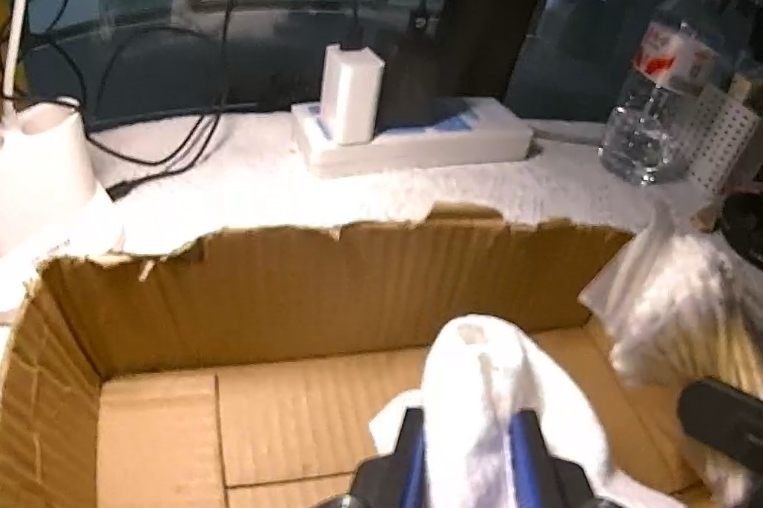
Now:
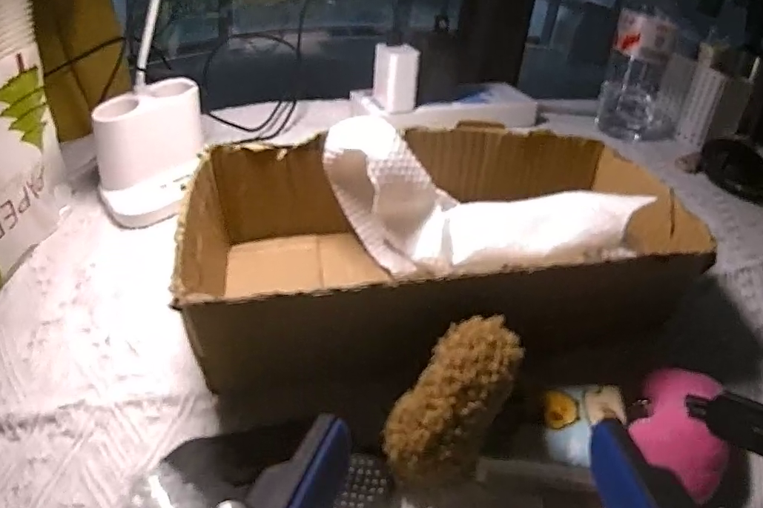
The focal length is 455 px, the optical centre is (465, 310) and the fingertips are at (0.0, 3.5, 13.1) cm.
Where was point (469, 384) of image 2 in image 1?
out of view
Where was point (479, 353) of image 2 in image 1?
out of view
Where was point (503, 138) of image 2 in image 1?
[498, 236]
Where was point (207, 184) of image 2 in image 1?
[44, 326]
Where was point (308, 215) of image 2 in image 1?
[201, 343]
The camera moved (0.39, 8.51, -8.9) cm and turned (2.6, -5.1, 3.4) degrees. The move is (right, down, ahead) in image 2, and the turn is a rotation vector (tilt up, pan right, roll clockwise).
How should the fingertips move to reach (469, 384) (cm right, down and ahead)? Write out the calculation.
In image 1: out of view, so can't triangulate
Estimated depth ≈ 14.2 cm
Right of the camera = (x − centre x) × depth / focal length = (469 − 465) × 14.2 / 455 = 0.1 cm
Down from the camera = (y − centre y) × depth / focal length = (384 − 310) × 14.2 / 455 = 2.3 cm
From the fingertips = (right, down, depth) − fingertips = (0.1, 2.3, 14.2) − (0.0, 3.5, 13.1) = (0.1, -1.2, 1.1) cm
Between the fingers? maybe
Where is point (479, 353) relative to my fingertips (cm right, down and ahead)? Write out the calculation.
In image 1: out of view, so can't triangulate
Estimated depth ≈ 14.6 cm
Right of the camera = (x − centre x) × depth / focal length = (479 − 465) × 14.6 / 455 = 0.4 cm
Down from the camera = (y − centre y) × depth / focal length = (353 − 310) × 14.6 / 455 = 1.4 cm
From the fingertips = (right, down, depth) − fingertips = (0.4, 1.4, 14.6) − (0.0, 3.5, 13.1) = (0.4, -2.1, 1.5) cm
Between the fingers? no
